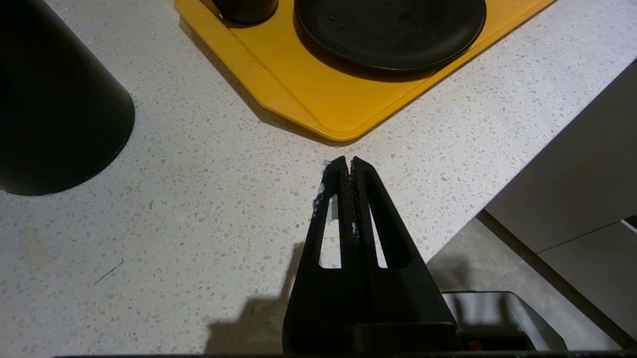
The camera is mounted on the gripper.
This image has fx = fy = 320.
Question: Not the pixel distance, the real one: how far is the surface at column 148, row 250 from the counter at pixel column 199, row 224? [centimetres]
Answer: 4.2

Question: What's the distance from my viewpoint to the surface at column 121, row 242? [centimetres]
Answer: 25.0

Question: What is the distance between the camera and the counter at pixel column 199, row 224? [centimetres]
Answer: 25.5

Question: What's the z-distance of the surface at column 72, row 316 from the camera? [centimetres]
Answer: 22.6

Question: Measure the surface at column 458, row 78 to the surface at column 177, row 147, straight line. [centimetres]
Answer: 27.5

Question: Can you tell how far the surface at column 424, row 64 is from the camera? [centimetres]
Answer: 30.7

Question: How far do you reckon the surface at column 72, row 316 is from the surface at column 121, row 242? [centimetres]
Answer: 5.8

